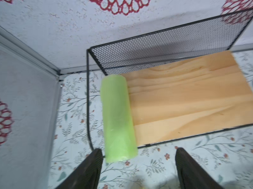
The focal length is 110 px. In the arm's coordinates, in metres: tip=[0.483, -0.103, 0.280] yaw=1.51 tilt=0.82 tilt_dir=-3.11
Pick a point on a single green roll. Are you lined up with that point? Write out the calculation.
Single green roll: at (117, 118)
Spot straight below the gripper: (146, 144)
Offset right in the picture ≈ -0.045 m
Offset up in the picture ≈ 0.039 m
Picture right, in the arm's axes = (cos(yaw), sin(yaw)) = (cos(1.51), sin(1.51)) = (0.061, 0.998)
Picture up, in the arm's axes = (-sin(yaw), cos(yaw)) = (-0.998, 0.061)
Move = offset right × picture right + offset up × picture up = -0.045 × (0.061, 0.998) + 0.039 × (-0.998, 0.061) = (-0.042, -0.043) m
Goal = tip + move = (0.483, -0.103) + (-0.042, -0.043) = (0.441, -0.146) m
Length of the move = √((-0.042)² + (-0.043)²) = 0.060 m
Lined up (within 0.02 m)? 0.060 ≥ 0.02, so no
